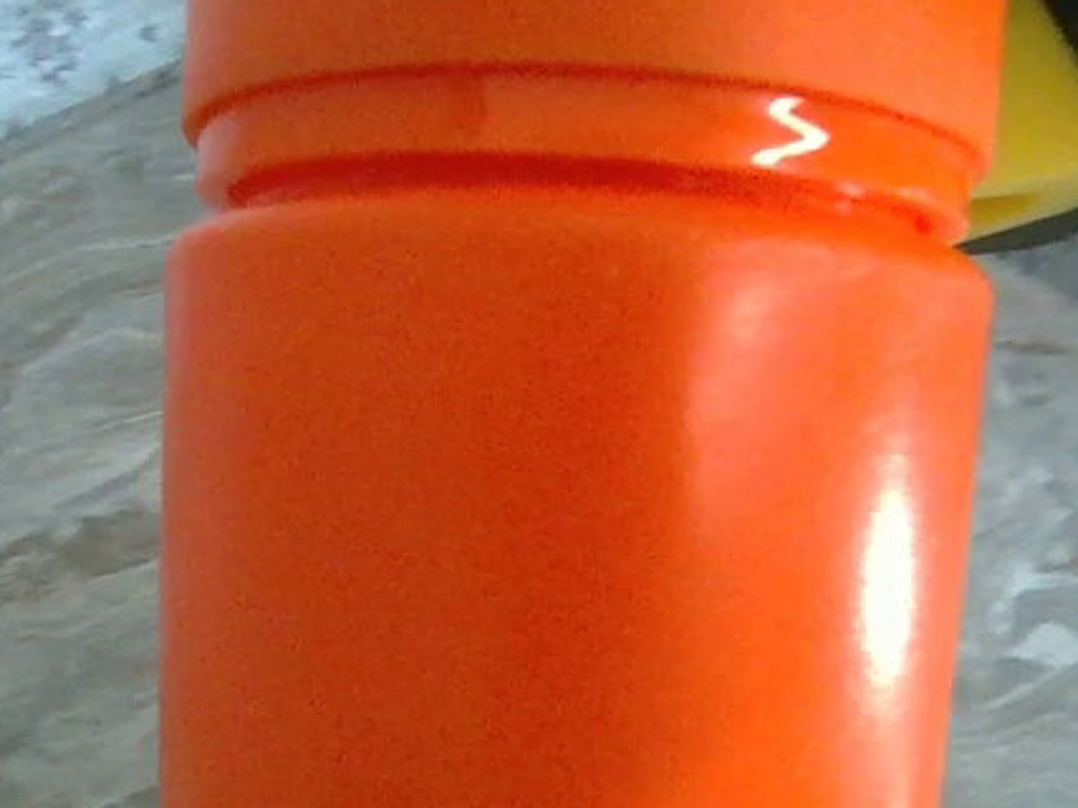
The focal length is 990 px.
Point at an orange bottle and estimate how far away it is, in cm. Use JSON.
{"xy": [579, 316], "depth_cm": 4.8}
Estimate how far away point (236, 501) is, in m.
0.05
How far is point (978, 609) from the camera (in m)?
0.40
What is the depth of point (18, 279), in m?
0.43
